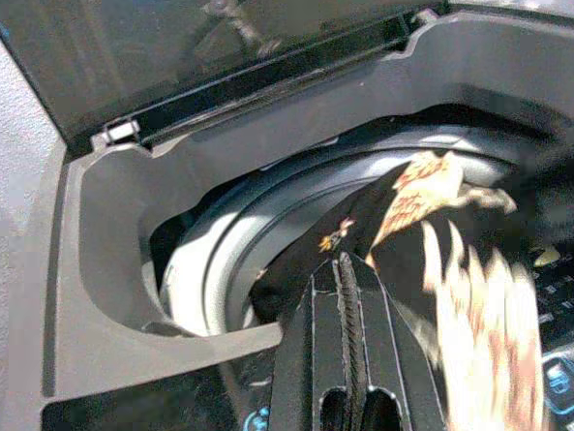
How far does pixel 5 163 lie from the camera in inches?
20.62

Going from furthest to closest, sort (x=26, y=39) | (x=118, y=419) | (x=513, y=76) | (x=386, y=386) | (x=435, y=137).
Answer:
(x=435, y=137) → (x=513, y=76) → (x=26, y=39) → (x=118, y=419) → (x=386, y=386)

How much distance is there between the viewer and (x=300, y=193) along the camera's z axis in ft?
1.625

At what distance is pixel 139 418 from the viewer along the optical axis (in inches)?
5.33

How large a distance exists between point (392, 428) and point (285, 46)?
1.381 feet

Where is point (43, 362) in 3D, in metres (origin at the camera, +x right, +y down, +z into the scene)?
(-0.101, 0.061, 0.161)

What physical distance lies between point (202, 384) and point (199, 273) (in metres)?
0.270

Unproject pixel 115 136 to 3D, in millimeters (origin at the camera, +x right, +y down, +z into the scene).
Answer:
(-164, -76, 377)

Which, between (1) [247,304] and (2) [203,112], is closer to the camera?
(2) [203,112]

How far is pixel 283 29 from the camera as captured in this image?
414mm

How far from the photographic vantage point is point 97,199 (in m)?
0.307

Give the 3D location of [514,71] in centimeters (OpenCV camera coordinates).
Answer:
(22.3, -14.2, 38.3)

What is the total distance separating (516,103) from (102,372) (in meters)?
0.423

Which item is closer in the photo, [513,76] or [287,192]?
[513,76]

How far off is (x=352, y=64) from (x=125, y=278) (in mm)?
312

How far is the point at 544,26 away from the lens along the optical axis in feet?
1.140

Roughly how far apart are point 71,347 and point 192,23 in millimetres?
318

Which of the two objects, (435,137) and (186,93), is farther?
(435,137)

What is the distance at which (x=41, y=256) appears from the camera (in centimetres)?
22.6

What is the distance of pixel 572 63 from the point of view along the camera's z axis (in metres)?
0.331

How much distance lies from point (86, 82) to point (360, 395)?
388mm

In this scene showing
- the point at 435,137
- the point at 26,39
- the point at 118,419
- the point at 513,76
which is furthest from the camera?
the point at 435,137

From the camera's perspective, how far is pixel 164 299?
37.2 cm
